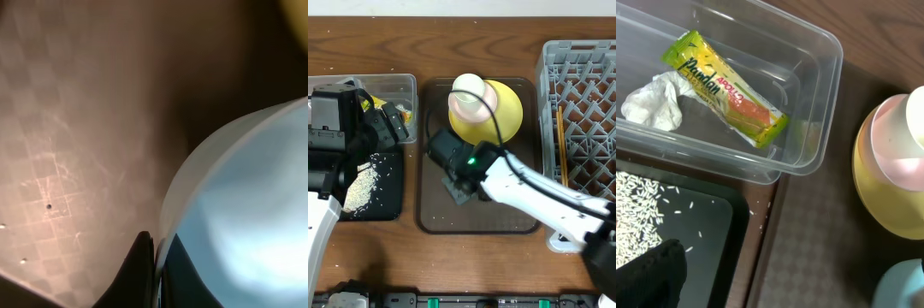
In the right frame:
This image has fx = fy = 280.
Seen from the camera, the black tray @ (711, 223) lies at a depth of 293 millimetres.
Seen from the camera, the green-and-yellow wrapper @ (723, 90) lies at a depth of 298 millimetres.
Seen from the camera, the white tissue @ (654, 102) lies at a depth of 266 millimetres.
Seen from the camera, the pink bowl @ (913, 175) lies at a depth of 337 millimetres.
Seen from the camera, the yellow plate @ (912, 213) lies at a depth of 347 millimetres.
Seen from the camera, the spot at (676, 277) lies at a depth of 93 millimetres.
